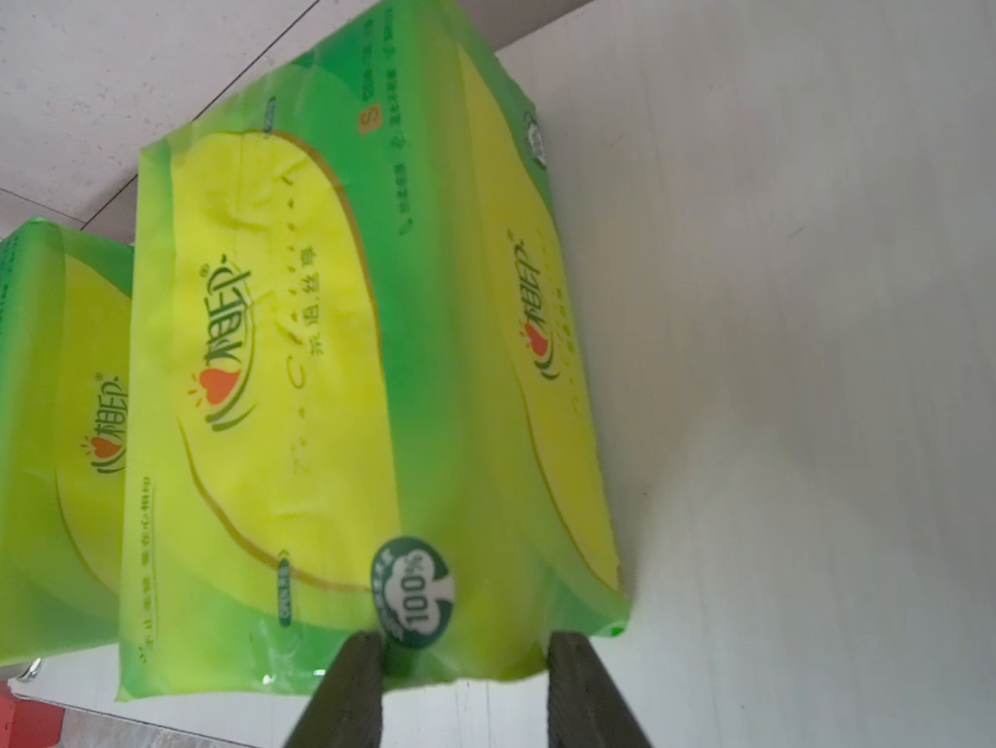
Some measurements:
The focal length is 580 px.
With respect to the image's vertical axis, is the straight green pack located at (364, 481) displaced down or up from the small red block located at (14, 725)?
(a) down
(b) up
Answer:
b
Move the small red block located at (14, 725), not the camera: which way, horizontally, gets it centred in the image?
(a) right
(b) left
Answer:
a
Which direction, right or left, would a robot push the small red block located at (14, 725) to get it to the straight green pack?
(a) right
(b) left
Answer:
a
Tell me whether the small red block located at (14, 725) has to head closer to the camera or farther from the camera to reach the straight green pack.
(a) closer
(b) farther
Answer:
a
